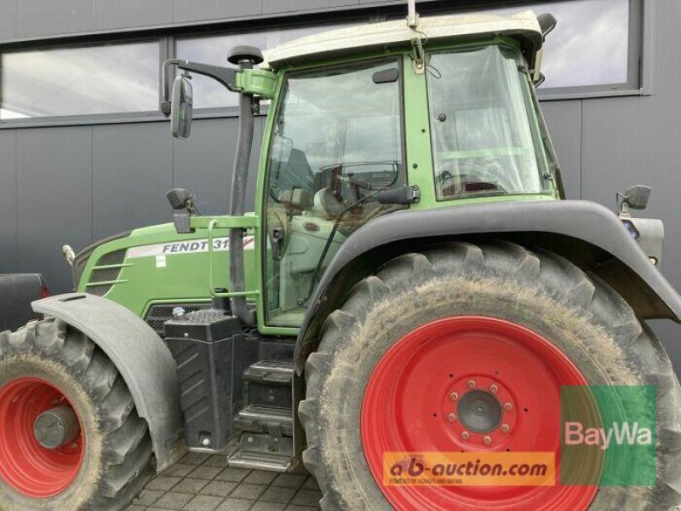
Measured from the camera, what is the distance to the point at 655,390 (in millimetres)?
1654

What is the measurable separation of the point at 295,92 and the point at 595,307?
67.1 inches

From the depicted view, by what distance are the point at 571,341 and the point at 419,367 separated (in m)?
0.61

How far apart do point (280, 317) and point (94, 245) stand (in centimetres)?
176

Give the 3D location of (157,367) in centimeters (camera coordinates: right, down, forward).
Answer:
(-90, 55, 236)

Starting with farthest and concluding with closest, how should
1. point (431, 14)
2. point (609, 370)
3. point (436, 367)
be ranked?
point (431, 14)
point (436, 367)
point (609, 370)

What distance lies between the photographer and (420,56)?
7.07 feet

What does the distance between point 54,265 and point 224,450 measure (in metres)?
4.88

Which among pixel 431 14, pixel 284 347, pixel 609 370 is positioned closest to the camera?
pixel 609 370

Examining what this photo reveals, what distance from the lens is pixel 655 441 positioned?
5.41 feet

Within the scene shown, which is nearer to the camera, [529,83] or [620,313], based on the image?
[620,313]

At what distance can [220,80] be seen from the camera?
2.44 metres

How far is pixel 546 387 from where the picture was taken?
1.91 meters

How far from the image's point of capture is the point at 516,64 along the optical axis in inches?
87.8

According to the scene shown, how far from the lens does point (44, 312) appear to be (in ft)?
7.76

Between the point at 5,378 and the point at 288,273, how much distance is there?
58.7 inches

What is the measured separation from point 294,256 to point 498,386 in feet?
3.98

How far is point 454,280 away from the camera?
5.90 feet

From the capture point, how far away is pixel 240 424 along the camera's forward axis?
7.53ft

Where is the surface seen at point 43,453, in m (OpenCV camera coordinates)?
(-1.56, 1.04, 2.50)

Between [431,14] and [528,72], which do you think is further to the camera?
[431,14]

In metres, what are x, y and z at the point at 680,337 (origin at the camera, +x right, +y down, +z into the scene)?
(3.14, 0.76, 4.40)
